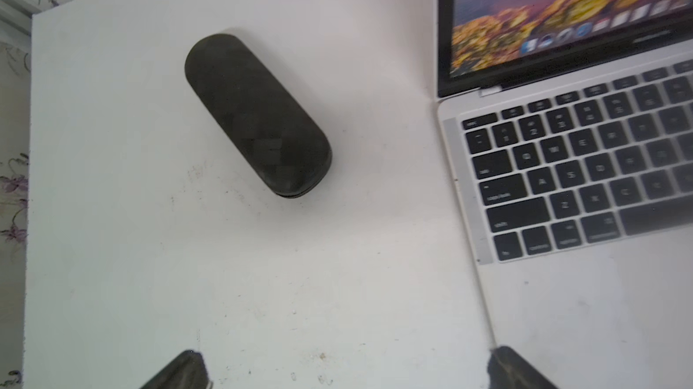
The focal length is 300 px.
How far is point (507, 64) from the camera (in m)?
0.21
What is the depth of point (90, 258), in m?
0.28
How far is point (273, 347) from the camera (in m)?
0.24
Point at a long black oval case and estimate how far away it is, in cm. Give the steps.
Location: (257, 114)
Endpoints: (229, 137), (285, 89)
Apparent size = sqrt((285 - 229)^2 + (137 - 89)^2) = 74 px
Actual size ≈ 5.7 cm
Distance = focal length * actual size / apparent size = 300 * 5.7 / 74 = 23.1 cm
